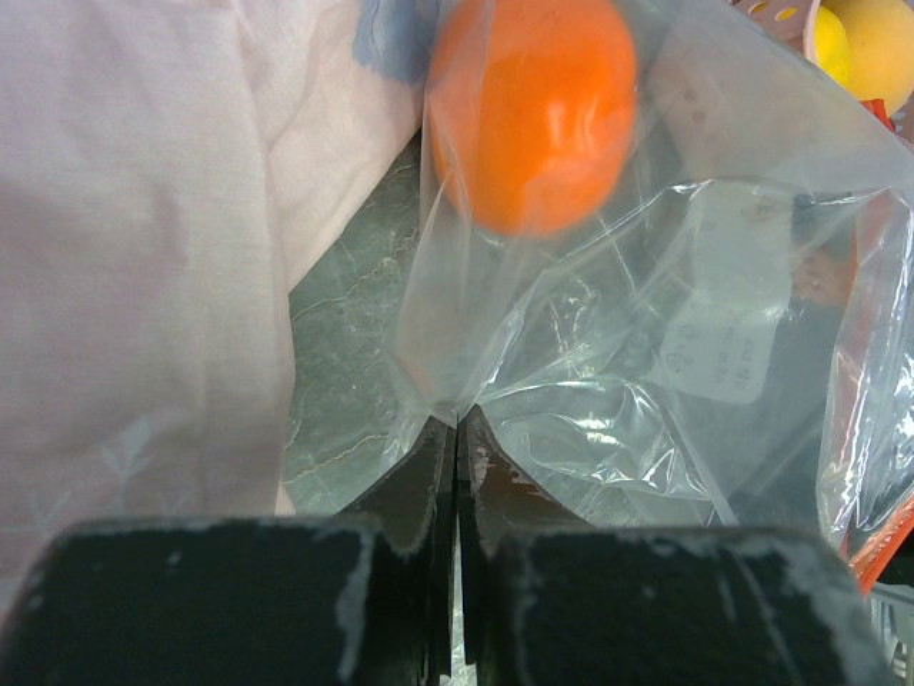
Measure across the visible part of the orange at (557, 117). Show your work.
Physical size ≈ 6.7 cm
Endpoints: (429, 117), (634, 117)
Size in the image = 634 − 429 = 205 px
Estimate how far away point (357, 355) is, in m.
0.192
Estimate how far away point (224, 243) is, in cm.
11.1
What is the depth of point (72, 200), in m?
0.091
